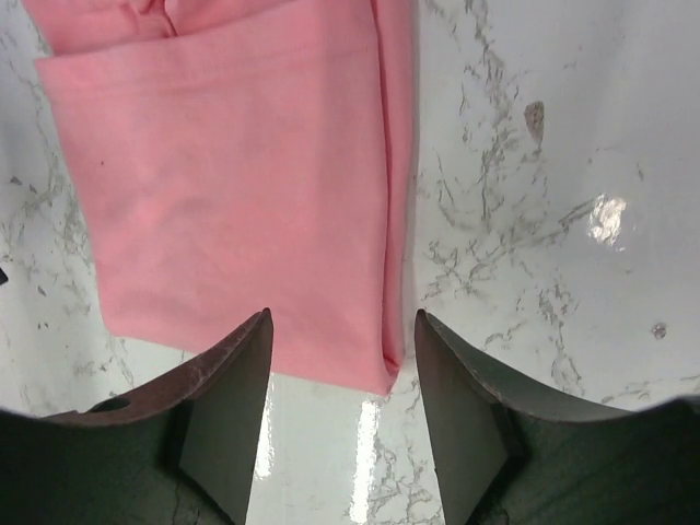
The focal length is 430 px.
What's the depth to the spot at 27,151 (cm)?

I'd say 30.1 cm.

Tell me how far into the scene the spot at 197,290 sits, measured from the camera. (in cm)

Estimated at 25.3 cm.

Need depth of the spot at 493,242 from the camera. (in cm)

Around 18.2 cm.

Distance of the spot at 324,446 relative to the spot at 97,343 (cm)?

Approximately 20.7 cm.

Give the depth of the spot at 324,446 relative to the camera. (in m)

Maybe 0.266 m.

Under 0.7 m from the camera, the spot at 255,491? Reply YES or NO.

YES

